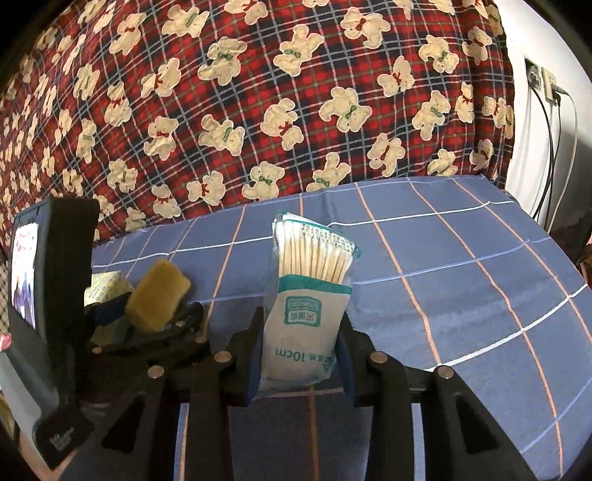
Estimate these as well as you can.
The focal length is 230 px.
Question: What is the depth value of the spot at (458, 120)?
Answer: 26.3 centimeters from the camera.

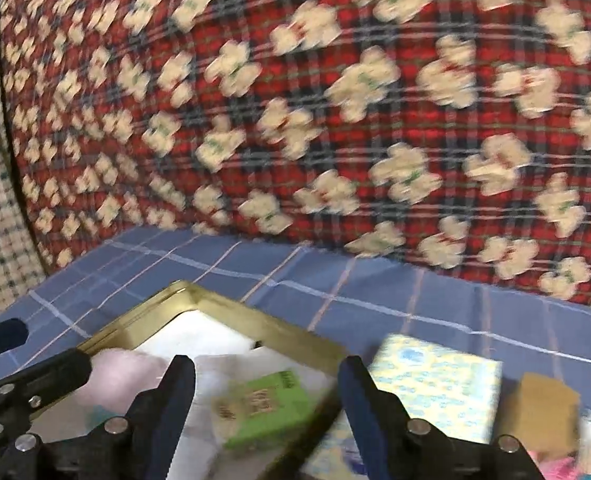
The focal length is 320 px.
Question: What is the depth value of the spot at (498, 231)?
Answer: 33.6 centimeters from the camera.

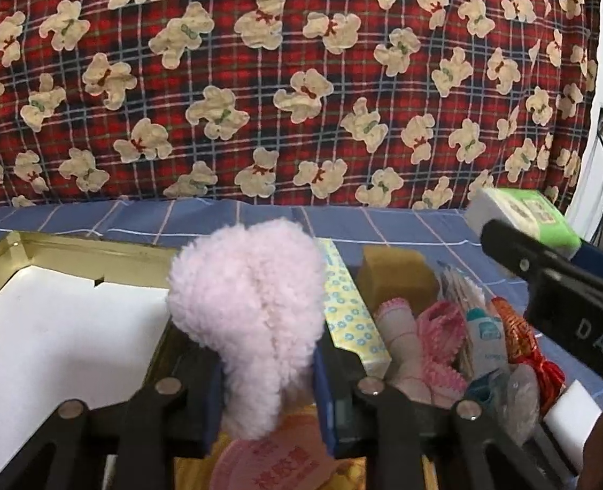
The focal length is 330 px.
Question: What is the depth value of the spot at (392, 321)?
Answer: 20.0 centimeters from the camera.

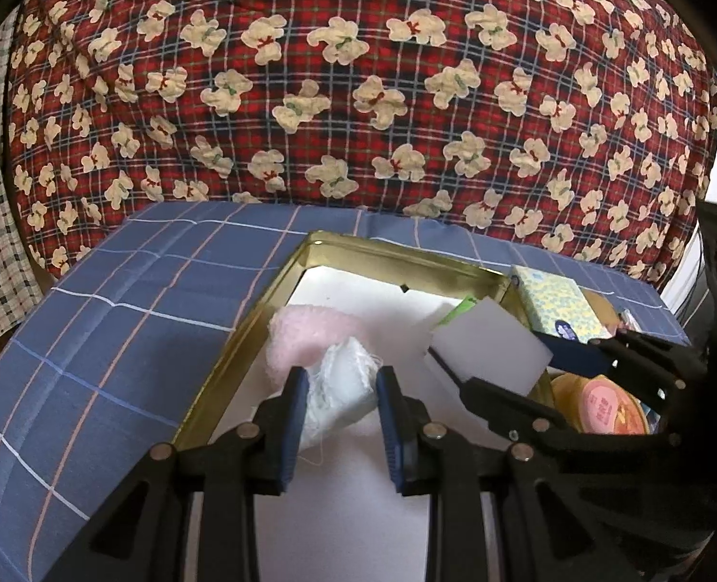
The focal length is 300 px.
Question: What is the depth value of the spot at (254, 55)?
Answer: 27.1 centimeters from the camera.

